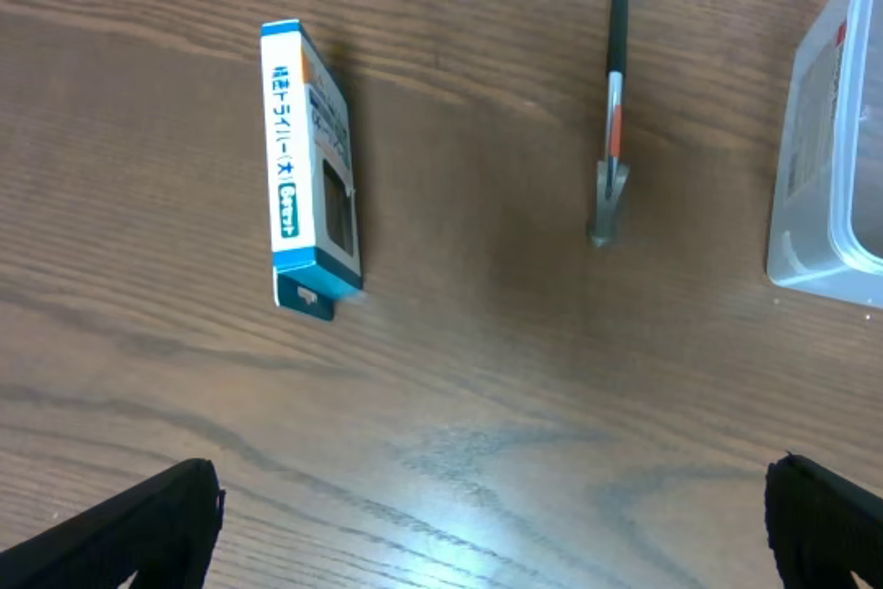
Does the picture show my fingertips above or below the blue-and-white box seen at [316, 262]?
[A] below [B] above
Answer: A
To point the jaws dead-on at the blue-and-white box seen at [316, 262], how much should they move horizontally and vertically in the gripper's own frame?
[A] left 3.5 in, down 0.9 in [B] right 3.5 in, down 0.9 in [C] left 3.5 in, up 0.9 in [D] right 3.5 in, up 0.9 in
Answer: A
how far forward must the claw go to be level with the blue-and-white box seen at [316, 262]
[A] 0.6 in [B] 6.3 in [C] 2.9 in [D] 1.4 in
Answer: B
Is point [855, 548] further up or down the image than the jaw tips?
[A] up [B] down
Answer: B
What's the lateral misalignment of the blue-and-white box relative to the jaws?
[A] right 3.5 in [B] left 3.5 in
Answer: B
